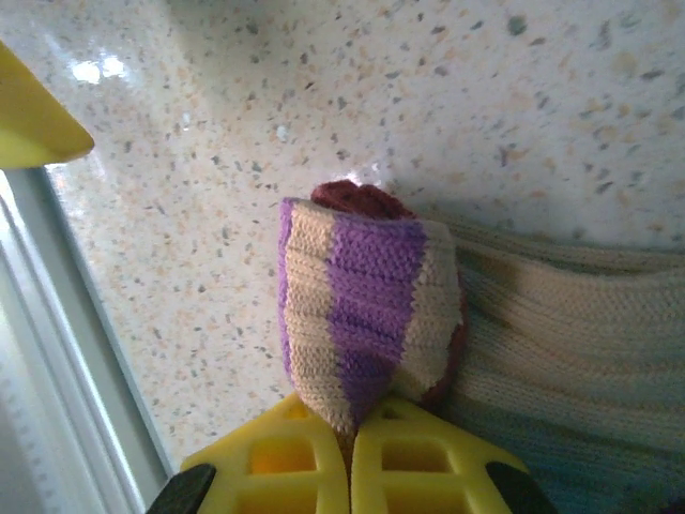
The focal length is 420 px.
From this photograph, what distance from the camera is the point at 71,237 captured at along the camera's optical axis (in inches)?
7.83

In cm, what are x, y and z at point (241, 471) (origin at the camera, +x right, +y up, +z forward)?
(-1.5, -3.1, 6.1)

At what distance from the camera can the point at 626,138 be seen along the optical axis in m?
0.074

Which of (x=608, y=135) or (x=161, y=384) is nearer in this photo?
(x=608, y=135)

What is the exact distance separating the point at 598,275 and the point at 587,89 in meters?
0.034

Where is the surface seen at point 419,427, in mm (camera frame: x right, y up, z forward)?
(13, -29, 74)

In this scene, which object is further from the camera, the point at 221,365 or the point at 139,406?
the point at 139,406

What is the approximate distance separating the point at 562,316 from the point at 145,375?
167mm

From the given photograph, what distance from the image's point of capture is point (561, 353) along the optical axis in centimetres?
8.1

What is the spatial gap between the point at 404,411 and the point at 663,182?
0.202ft

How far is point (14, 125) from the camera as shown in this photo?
0.075m

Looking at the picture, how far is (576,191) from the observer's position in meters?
0.080

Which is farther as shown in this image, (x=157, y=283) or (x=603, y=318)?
(x=157, y=283)

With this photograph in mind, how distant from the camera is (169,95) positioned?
13.9cm

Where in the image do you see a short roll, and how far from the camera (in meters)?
(364, 311), 0.072 meters

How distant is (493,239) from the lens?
87mm

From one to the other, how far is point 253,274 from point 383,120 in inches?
2.48

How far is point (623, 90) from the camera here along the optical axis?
73 mm
